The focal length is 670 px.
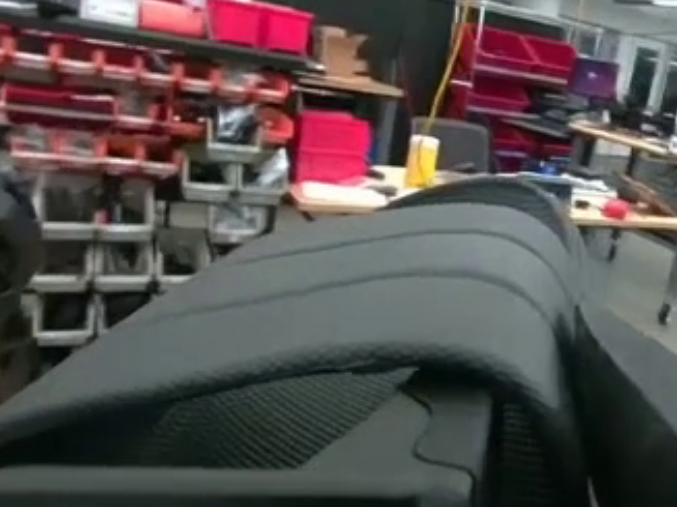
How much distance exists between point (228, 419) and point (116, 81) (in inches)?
80.07

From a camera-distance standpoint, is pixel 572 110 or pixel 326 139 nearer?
pixel 326 139

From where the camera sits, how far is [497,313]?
0.308 feet

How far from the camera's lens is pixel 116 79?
1.986 metres

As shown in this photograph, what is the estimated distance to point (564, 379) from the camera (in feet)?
0.284

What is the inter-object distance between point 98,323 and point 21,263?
1838mm

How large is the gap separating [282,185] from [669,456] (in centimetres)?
213.9

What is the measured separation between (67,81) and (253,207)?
60.5cm

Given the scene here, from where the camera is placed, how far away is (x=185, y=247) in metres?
2.230

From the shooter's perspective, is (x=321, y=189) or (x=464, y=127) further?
(x=464, y=127)

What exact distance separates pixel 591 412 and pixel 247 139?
6.797 feet

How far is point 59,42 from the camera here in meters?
1.931

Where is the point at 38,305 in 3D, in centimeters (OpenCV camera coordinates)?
(-81.8, 14.0, 207.9)

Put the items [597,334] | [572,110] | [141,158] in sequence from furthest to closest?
[572,110] → [141,158] → [597,334]

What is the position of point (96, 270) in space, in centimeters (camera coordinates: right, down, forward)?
(-67.1, 4.3, 208.4)

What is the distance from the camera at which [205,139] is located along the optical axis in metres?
2.084

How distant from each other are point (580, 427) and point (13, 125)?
7.017 feet

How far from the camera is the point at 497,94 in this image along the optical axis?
16.923 feet

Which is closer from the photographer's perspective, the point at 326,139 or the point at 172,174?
the point at 172,174

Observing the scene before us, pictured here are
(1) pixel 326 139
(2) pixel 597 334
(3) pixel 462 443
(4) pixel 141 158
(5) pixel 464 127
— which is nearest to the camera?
(3) pixel 462 443

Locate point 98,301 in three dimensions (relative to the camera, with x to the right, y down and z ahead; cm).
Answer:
(-67.6, 13.3, 212.2)

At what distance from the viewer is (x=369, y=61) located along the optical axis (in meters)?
5.041

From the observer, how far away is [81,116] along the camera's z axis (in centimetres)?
200.7
